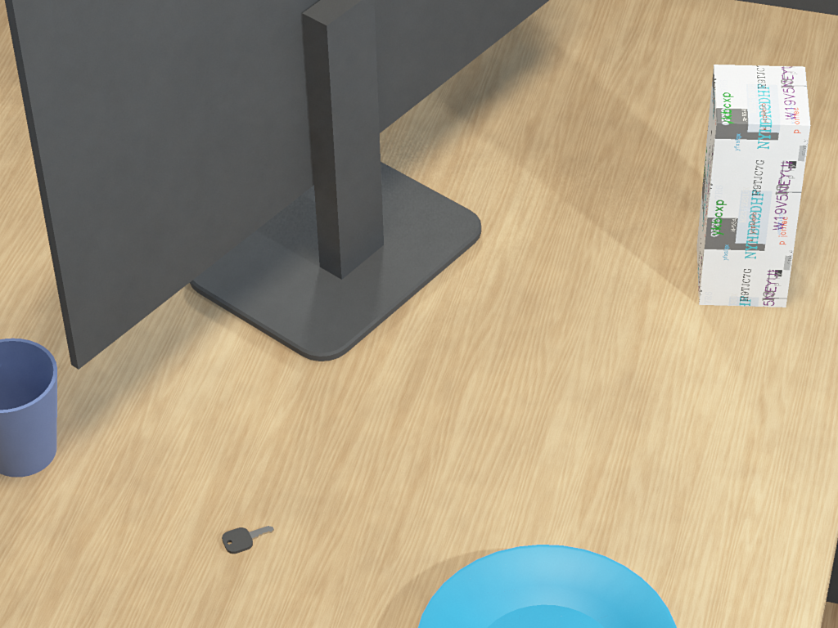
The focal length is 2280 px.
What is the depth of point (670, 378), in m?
1.86
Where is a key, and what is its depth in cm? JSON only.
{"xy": [242, 538], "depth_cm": 174.2}
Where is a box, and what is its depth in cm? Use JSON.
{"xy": [752, 184], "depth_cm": 181.5}
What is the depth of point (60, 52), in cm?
154.9
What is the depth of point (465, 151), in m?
2.06
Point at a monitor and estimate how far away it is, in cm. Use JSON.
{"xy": [232, 148], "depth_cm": 176.1}
